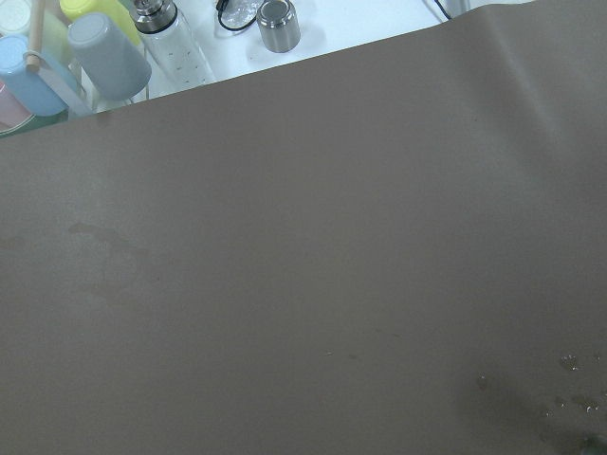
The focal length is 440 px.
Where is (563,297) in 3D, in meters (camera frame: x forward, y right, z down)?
(0.377, 0.223, 0.058)

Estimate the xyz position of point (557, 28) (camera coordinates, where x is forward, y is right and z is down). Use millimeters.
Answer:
(474, 274, -218)

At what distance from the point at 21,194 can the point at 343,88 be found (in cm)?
38.7

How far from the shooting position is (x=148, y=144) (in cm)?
50.3

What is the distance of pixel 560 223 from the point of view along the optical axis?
1.313 ft

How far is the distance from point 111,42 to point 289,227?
0.306 metres

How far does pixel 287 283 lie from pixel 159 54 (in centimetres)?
32.6

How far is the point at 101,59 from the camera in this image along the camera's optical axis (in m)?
0.514

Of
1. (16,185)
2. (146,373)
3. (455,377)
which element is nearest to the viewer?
(455,377)

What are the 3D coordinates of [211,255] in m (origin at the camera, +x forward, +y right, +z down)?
(0.442, -0.093, 0.025)

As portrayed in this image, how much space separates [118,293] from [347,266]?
0.231 metres

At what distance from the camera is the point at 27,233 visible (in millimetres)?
485

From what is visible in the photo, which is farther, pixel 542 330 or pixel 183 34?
pixel 183 34

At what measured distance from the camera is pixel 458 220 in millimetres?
416

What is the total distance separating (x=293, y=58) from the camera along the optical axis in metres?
0.648

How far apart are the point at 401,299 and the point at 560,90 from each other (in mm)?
272

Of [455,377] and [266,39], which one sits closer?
[455,377]

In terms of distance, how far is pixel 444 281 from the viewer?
15.66 inches

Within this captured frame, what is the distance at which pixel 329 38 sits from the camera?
65.0 centimetres

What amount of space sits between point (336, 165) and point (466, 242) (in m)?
0.149

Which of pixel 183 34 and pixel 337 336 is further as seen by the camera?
pixel 183 34

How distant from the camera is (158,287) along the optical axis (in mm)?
438

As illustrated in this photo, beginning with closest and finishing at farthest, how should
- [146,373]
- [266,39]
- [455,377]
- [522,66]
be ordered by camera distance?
[455,377] < [146,373] < [522,66] < [266,39]
